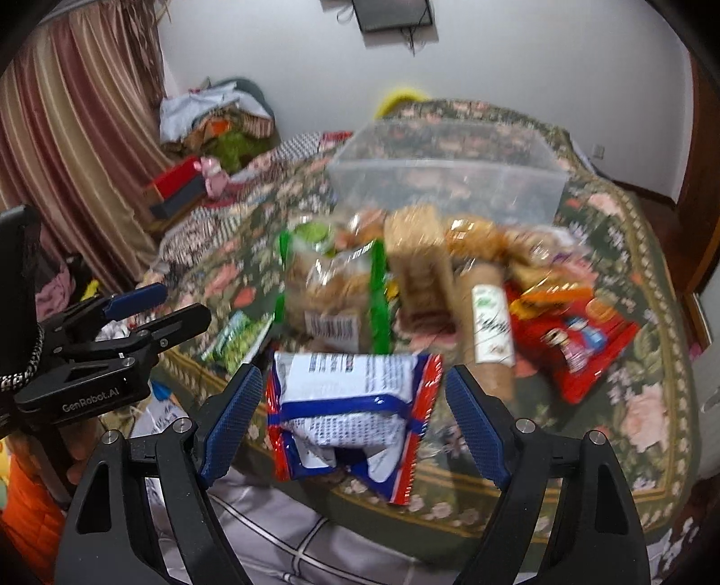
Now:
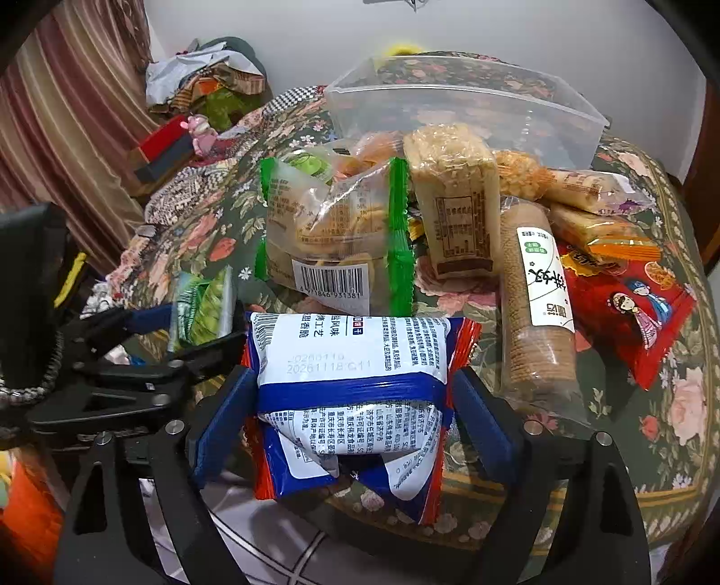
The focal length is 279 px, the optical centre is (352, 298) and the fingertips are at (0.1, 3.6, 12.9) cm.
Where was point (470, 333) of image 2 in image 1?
[434, 365]
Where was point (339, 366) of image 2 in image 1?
[334, 390]
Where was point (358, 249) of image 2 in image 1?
[350, 305]
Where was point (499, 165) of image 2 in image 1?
[459, 237]
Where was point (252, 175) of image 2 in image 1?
[266, 230]
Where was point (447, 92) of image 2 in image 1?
[431, 164]
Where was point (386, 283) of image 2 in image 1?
[369, 330]
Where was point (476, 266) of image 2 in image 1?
[439, 316]
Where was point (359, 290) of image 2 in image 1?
[351, 334]
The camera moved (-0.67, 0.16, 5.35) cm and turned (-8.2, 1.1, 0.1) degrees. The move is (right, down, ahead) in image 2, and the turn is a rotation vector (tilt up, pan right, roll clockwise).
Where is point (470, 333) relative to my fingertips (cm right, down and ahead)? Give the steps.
Match in image 1: (434, 365)
Lens distortion: too large to triangulate
Depth by eye ≈ 11.1 cm
Right of the camera ≈ 5.0 cm
Down from the camera ≈ 1.5 cm
From the fingertips = (right, down, depth) - fingertips = (5.0, 1.5, 11.1) - (0.1, 3.6, 12.9) = (4.9, -2.1, -1.8) cm
Between the fingers? no
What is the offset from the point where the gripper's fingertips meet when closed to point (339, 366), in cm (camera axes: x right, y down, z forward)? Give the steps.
Match in image 1: (334, 390)
Lens distortion: too large to triangulate
Depth by eye ≈ 9.6 cm
Right of the camera = (x - centre x) · depth / focal length = (339 - 352) · 9.6 / 279 = -0.4 cm
Down from the camera = (y - centre y) · depth / focal length = (366 - 298) · 9.6 / 279 = 2.3 cm
From the fingertips = (right, down, depth) - fingertips = (-0.4, 2.3, 9.6) - (0.1, 3.6, 12.9) = (-0.5, -1.3, -3.3) cm
Between the fingers? no
